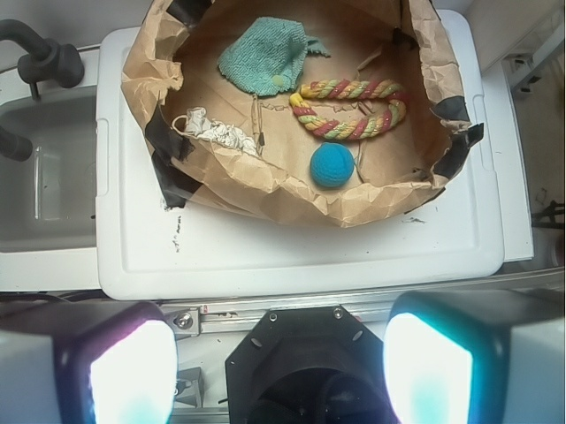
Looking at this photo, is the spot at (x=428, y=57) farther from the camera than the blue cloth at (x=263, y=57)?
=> No
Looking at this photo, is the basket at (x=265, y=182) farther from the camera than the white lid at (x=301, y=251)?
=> No
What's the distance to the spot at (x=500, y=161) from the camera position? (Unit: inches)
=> Roughly 11.4 in
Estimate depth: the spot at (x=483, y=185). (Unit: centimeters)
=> Roughly 28.5 cm
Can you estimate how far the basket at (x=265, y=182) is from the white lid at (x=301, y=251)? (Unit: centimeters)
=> Roughly 11.8 cm
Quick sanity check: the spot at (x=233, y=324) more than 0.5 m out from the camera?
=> No
